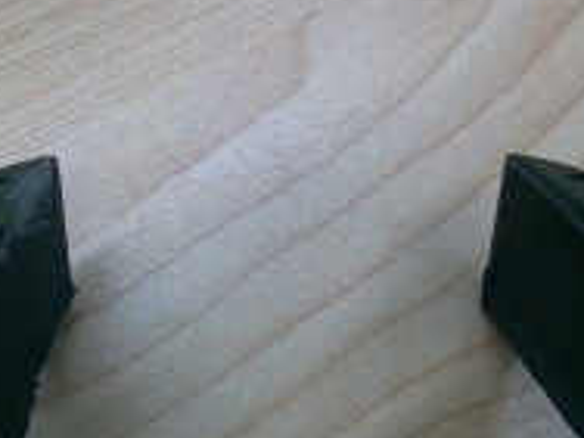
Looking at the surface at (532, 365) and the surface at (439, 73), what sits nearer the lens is the surface at (532, 365).
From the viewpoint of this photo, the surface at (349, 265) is 4.4 in away.
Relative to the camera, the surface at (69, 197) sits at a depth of 4.4 in.
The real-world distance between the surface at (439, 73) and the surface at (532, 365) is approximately 2.3 in.
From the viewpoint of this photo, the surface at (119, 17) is 5.1 in away.
